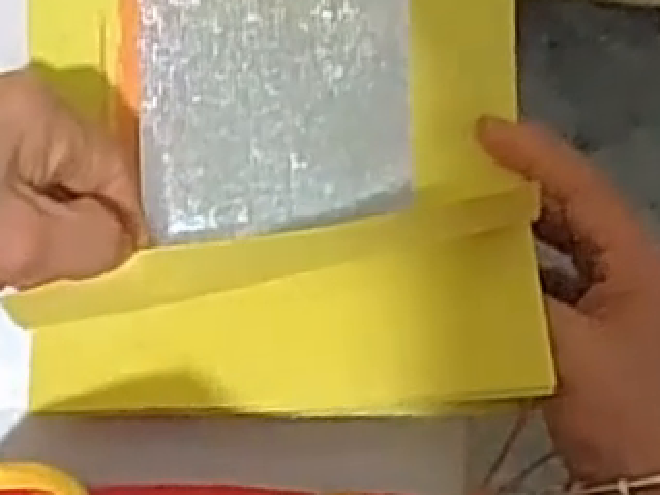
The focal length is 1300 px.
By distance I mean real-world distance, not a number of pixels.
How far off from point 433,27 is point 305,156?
6.1 cm

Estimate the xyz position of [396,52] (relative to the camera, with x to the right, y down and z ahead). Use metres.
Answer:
(0.022, -0.065, 0.432)

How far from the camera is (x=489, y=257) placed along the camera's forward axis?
1.315 ft

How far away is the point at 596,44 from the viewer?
1.361m

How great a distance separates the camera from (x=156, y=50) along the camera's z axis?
16.55 inches

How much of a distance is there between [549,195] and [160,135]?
127 mm

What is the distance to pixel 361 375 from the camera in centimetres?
40.2

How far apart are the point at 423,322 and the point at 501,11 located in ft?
0.357

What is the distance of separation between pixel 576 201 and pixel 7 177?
18.5 cm

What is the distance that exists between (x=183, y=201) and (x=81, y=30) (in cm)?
6.5

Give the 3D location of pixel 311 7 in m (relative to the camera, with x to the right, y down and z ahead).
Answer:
(-0.006, -0.080, 0.430)

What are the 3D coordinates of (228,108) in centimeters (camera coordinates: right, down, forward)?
(-3.4, -4.6, 42.4)

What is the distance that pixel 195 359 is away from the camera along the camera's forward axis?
0.402m

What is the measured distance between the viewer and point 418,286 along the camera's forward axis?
0.403m

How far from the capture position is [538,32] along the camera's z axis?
4.573 feet

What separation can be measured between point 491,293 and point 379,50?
91 millimetres

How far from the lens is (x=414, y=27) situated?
432 mm

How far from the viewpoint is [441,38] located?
1.413 feet
